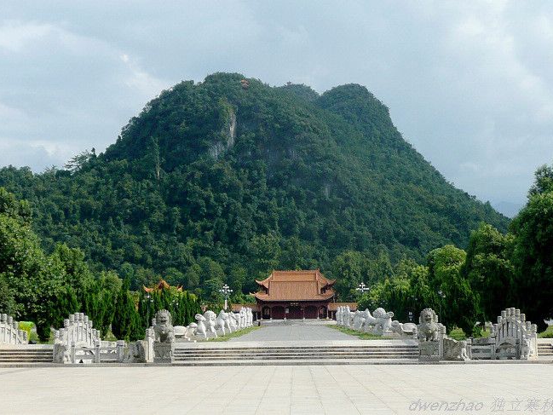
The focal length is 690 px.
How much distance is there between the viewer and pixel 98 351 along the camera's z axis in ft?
68.5

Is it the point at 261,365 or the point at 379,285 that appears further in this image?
the point at 379,285

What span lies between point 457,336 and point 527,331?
35.8 ft

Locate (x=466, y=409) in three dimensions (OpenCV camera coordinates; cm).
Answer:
(282, 300, 1021)

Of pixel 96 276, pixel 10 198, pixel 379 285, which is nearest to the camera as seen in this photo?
pixel 10 198

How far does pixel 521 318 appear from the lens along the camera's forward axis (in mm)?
22437

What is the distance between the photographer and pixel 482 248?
41.6 m

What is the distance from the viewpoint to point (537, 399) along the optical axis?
1121 centimetres

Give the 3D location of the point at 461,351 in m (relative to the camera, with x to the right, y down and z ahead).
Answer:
(5.41, 4.21, 20.09)

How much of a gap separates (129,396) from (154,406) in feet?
5.09

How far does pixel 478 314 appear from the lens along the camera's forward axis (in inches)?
1194

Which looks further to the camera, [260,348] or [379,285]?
[379,285]

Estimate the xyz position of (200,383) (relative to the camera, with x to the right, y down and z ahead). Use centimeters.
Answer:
(-163, 378, 1472)

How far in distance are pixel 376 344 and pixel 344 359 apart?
2107mm

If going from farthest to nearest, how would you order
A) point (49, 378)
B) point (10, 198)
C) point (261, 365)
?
point (10, 198), point (261, 365), point (49, 378)

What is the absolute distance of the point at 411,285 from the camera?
54301mm

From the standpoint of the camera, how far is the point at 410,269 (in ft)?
241

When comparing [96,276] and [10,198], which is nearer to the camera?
[10,198]

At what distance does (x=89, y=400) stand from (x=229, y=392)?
8.59 feet

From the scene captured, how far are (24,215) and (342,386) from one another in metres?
29.5

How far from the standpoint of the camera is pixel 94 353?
21.0 m

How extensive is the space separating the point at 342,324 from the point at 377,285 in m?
23.4

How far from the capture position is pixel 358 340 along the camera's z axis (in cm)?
2532
